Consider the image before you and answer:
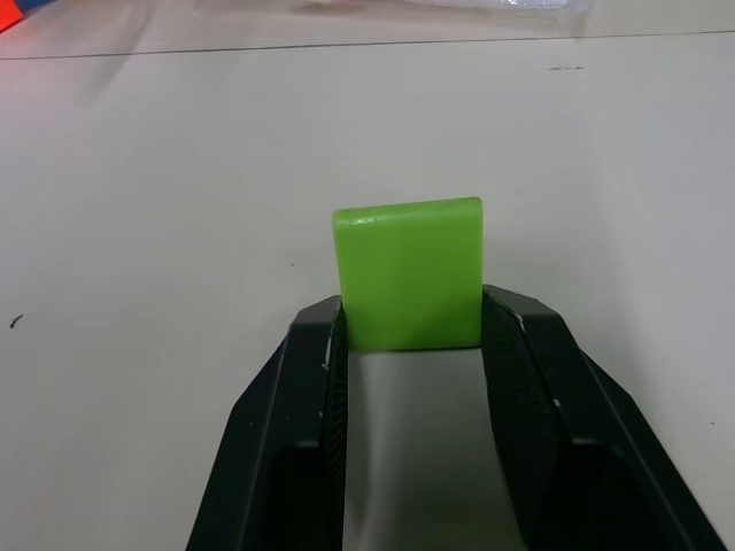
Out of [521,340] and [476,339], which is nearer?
[521,340]

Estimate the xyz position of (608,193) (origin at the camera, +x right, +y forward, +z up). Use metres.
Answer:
(0.066, 0.123, 0.021)

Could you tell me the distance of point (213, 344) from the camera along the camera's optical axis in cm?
10.3

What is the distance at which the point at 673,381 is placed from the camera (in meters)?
0.09

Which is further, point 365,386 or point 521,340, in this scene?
point 365,386

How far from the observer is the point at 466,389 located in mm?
90

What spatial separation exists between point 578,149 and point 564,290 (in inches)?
2.23

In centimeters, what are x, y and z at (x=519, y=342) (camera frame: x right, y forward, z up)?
(2.4, 7.0, -1.1)

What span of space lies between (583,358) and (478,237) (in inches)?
1.19

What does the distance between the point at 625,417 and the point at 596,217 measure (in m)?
0.07

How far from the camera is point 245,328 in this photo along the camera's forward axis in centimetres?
10.3

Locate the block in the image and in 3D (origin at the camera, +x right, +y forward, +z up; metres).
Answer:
(410,272), at (0.008, 0.089, 0.000)

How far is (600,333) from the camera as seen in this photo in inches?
3.75

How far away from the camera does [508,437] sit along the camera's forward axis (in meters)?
0.07

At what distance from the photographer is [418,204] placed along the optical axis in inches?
3.39

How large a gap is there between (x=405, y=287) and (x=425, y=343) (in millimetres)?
14

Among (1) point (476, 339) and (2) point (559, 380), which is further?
(1) point (476, 339)

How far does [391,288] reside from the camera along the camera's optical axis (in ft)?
0.30
